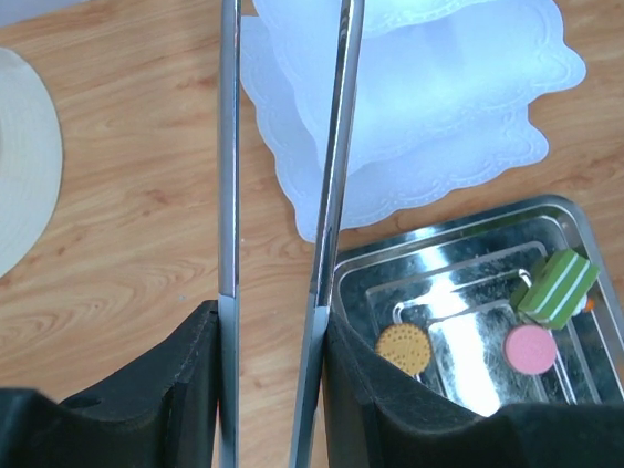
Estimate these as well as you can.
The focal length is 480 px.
<question>which direction should the gripper slide sideways so it gets closer to the pink cookie @ [530, 349]?</question>
<answer>right</answer>
<question>relative to the green striped cake, is the yellow cookie @ [403, 344] left or right in the picture?</question>
<answer>left</answer>
<question>Moving the green striped cake toward the pink cookie @ [530, 349]: up or down, as seen in the picture?</question>
<answer>down</answer>
